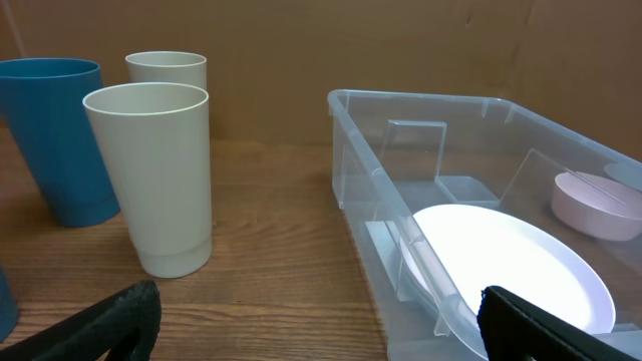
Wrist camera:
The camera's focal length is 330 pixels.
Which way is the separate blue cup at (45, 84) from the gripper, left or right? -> Looks like left.
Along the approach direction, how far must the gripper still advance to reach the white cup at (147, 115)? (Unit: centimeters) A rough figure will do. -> 15 centimeters along the approach axis.
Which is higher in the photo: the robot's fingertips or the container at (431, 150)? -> In the photo, the container at (431, 150) appears higher than the robot's fingertips.
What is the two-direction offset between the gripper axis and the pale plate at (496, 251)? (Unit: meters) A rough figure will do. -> Go 0.19 meters right and 0.15 meters down.
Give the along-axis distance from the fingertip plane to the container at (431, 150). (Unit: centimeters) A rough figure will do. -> That'd be 39 centimeters.
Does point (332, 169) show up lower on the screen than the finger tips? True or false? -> False.
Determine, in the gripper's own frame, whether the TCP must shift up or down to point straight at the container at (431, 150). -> It's down in the gripper's frame.
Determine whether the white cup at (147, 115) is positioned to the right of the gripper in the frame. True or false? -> false
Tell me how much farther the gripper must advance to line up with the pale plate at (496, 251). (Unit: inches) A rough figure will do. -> The pale plate at (496, 251) is 8 inches ahead.
